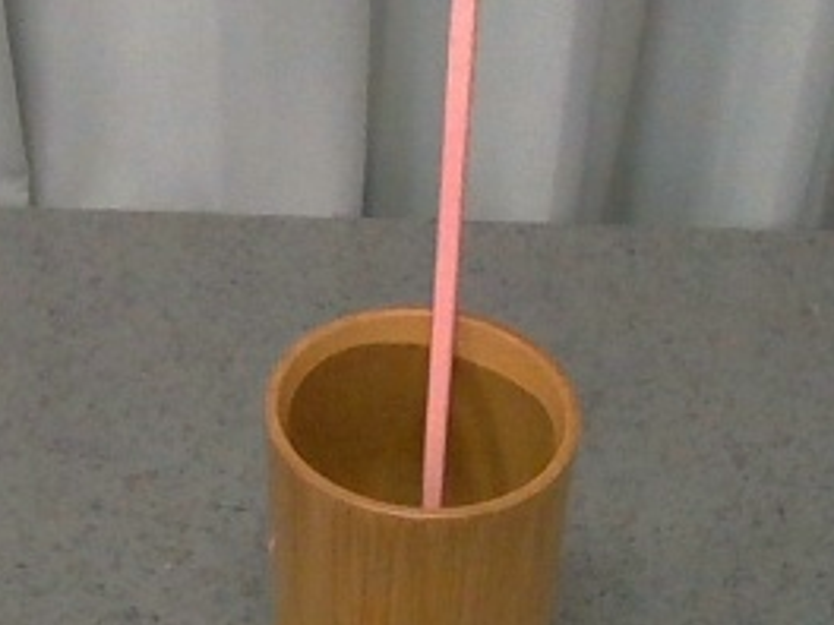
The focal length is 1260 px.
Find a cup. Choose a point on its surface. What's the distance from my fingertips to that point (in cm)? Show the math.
Where the fingertips would meet: at (380, 443), depth: about 10.0 cm
Cup: at (412, 610), depth: about 31.5 cm
Forward = object depth - fingertip depth = 31.5 - 10.0 = 21.5 cm
Right of the fingertips: about 2.5 cm
Down from the fingertips: about 9.0 cm
Straight-line distance = sqrt(forward^2 + right^2 + down^2) = sqrt(21.5^2 + 2.5^2 + 9.0^2) = 23.4 cm
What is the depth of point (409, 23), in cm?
62.5
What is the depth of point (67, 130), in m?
0.65
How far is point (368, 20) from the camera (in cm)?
61.0
